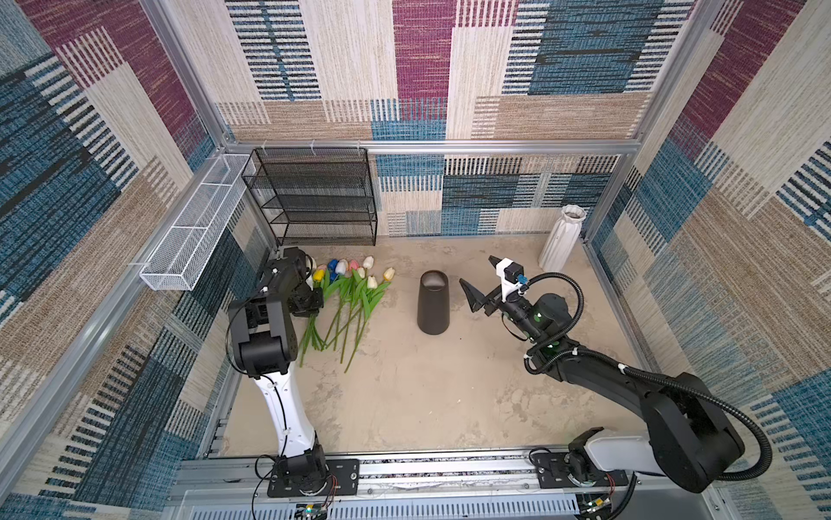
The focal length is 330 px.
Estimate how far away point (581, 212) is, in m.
0.987
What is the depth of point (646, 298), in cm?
98.0
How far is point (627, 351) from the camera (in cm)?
95.2
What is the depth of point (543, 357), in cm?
65.3
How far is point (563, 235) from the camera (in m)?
1.002
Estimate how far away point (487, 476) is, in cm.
75.4
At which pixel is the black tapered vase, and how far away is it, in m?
(433, 318), 0.974 m
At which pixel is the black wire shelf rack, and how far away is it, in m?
(306, 196), 1.126 m
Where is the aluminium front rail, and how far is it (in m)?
(390, 476), 0.758 m
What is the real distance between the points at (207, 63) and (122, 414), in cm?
79.7
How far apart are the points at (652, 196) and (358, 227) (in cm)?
94.5
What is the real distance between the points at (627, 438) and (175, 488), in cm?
94.3
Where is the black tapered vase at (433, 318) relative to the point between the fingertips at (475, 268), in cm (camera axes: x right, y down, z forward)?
-9.1, 14.7, 20.1
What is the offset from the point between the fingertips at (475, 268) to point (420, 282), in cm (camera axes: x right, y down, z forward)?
-13.0, 3.7, 7.8
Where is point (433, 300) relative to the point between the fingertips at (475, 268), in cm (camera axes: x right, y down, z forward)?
-9.4, 8.8, 12.8
